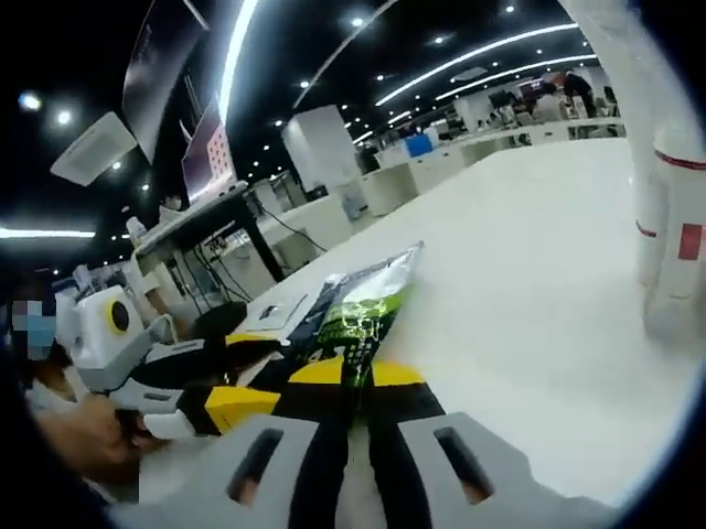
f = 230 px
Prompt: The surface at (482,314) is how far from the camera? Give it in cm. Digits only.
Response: 13.1

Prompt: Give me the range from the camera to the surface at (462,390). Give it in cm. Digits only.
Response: 9.2

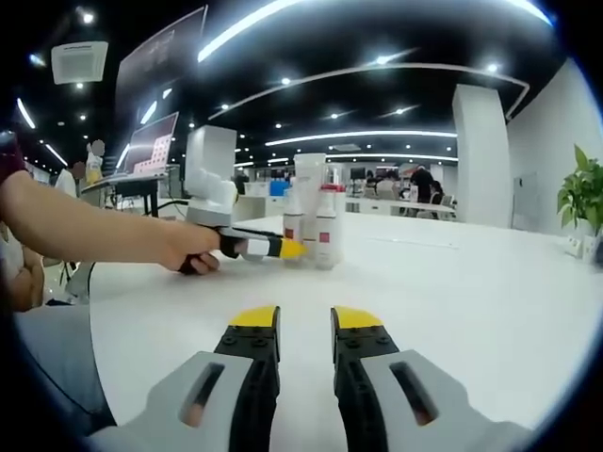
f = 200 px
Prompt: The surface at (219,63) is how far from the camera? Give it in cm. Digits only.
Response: 208.3

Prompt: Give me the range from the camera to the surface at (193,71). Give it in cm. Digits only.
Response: 210.7

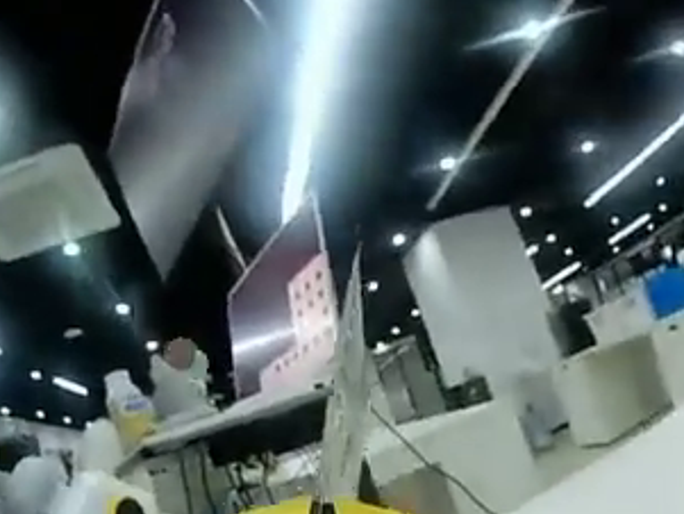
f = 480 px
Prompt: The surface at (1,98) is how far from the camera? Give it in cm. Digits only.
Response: 180.4

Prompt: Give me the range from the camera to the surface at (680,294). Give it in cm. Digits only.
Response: 231.2

